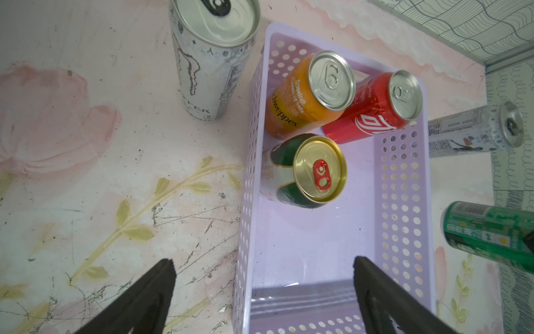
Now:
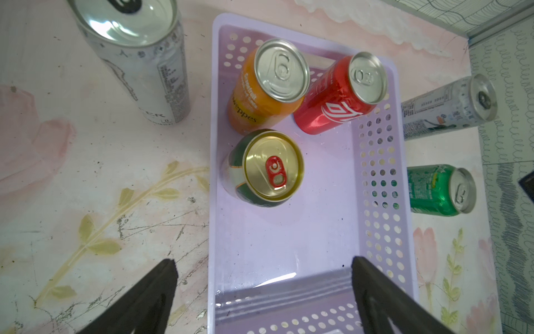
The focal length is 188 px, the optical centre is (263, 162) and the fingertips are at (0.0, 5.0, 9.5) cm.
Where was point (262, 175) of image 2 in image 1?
[310, 176]
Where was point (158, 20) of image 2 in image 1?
[242, 25]
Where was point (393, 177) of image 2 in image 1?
[416, 193]
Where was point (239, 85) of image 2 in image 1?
[288, 89]
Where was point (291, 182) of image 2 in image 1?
[334, 186]
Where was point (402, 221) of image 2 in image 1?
[422, 236]
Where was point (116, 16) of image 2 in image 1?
[209, 17]
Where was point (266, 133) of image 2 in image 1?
[315, 138]
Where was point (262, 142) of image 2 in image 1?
[310, 146]
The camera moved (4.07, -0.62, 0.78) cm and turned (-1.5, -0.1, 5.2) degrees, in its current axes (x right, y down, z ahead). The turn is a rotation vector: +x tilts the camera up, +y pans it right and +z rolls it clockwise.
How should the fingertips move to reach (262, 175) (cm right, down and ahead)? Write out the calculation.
In image 1: (310, 176)
Lens distortion: small
Without the rotation = (310, 176) rotated by (1.5, 0.1, -5.2) degrees = (311, 167)
Disparity in x = 311 - 262 = 49 px
Pixels from centre = 311 - 263 = 48 px
Depth = (focal length * move right - pixels from centre * move ahead) / disparity = (188 * 4.07 - 48 * 0.78) / 49 = (765.16 - 37.44) / 49 = 727.72 / 49 = 14.9 cm
Right of the camera = (x - centre x) * depth / focal length = (262 - 263) * 14.9 / 188 = -0.1 cm
Down from the camera = (y - centre y) * depth / focal length = (175 - 162) * 14.9 / 188 = 1.0 cm
From the fingertips = (right, down, depth) - fingertips = (-0.1, 1.0, 14.9) - (0.0, 5.0, 9.5) = (-0.1, -4.0, 5.4) cm
Between the fingers? no
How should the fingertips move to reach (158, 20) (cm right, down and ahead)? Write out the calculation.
In image 1: (242, 25)
Lens distortion: small
Without the rotation = (242, 25) rotated by (1.5, 0.1, -5.2) degrees = (229, 20)
Disparity in x = 229 - 158 = 71 px
Pixels from centre = 229 - 263 = -34 px
Depth = (focal length * move right - pixels from centre * move ahead) / disparity = (188 * 4.07 - (-34) * 0.78) / 71 = (765.16 - (-26.52)) / 71 = 791.68 / 71 = 11.2 cm
Right of the camera: about -6.3 cm
Down from the camera: about -8.0 cm
From the fingertips = (right, down, depth) - fingertips = (-6.3, -8.0, 11.2) - (0.0, 5.0, 9.5) = (-6.3, -13.0, 1.7) cm
Between the fingers? no
